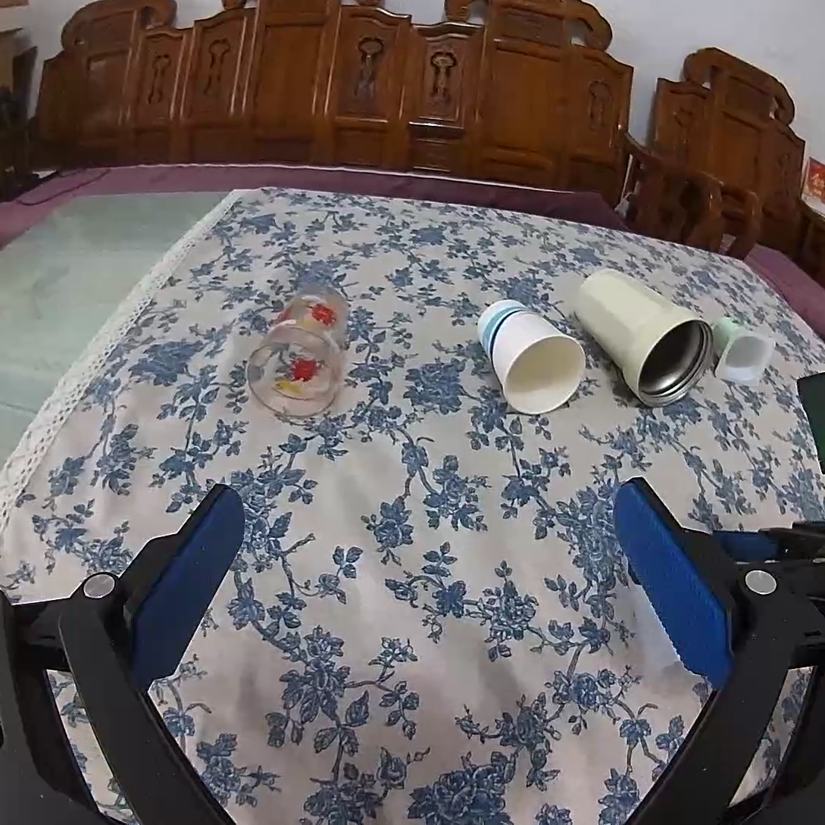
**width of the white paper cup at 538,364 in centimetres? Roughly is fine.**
6cm

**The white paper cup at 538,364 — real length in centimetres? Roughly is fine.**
10cm

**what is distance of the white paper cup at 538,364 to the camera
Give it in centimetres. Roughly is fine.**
35cm

